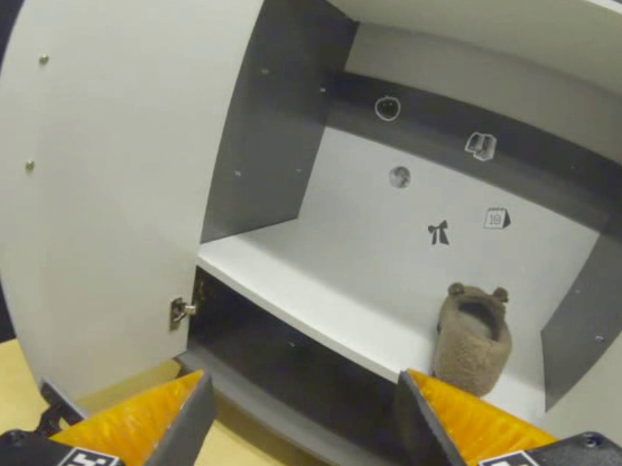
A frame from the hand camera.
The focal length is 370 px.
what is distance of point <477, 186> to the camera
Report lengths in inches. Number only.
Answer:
20.2
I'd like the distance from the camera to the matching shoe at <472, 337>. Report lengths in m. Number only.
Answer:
0.272
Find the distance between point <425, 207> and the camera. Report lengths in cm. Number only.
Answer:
56.7
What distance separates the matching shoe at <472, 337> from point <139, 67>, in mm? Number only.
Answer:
401
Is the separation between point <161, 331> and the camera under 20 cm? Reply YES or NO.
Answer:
NO
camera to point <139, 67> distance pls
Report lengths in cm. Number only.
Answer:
27.1
